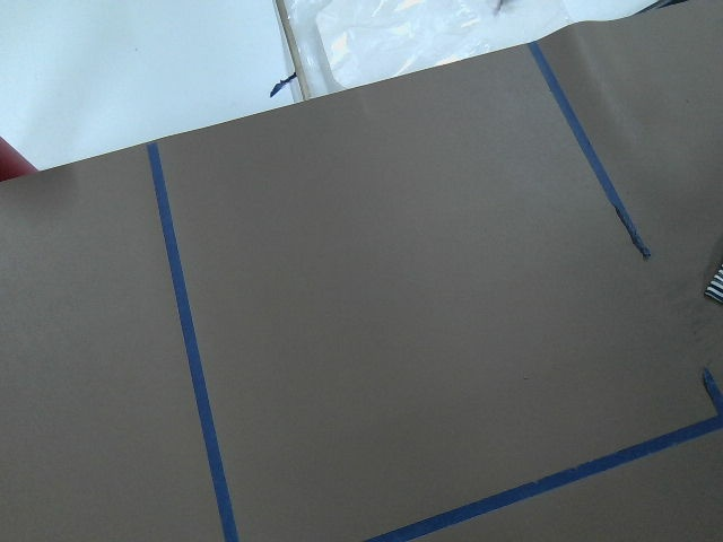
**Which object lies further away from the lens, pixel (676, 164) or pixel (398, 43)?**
I'd go with pixel (398, 43).

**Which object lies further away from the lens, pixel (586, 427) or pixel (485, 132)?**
I'd go with pixel (485, 132).

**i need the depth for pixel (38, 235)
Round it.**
Maybe 0.48 m.

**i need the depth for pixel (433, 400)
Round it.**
It's about 0.43 m away.

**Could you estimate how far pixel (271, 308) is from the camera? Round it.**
The camera is 0.46 m from pixel (271, 308).

